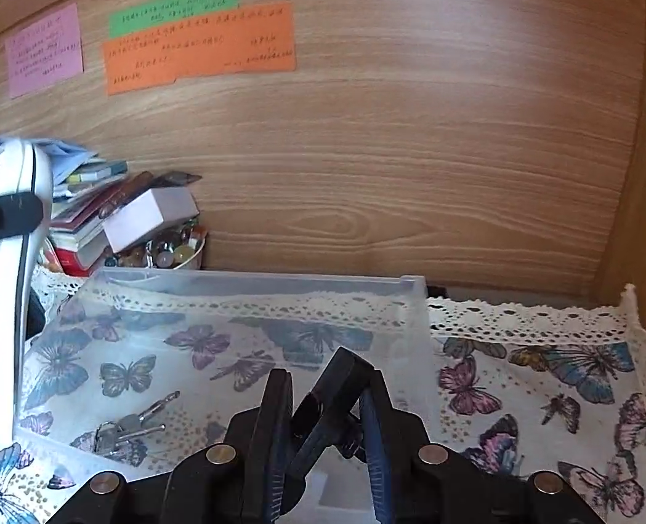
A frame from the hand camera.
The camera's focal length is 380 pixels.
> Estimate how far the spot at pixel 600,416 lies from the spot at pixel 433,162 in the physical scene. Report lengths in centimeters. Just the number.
25.5
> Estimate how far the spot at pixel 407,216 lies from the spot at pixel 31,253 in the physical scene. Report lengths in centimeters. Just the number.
30.8
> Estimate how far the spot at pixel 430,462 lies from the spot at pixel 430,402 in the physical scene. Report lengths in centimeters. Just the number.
18.9
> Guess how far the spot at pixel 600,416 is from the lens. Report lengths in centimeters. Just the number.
21.3
